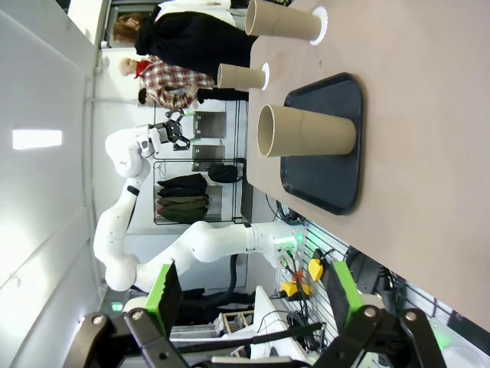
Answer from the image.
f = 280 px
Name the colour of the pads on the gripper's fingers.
The pads are bright green.

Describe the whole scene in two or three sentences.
The view is turned sideways and shows a table with several tan cups, one of them on a dark tray. A white robot arm stands beside the table, with people and a rack of hanging clothes in the background. The gripper's dark fingers with bright green pads are visible at the edge of the view.

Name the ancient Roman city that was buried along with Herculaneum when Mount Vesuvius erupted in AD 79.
The city was Pompeii.

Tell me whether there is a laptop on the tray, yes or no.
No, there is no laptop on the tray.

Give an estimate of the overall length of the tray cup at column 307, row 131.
17.3 centimeters.

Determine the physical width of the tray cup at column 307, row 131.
7.5 centimeters.

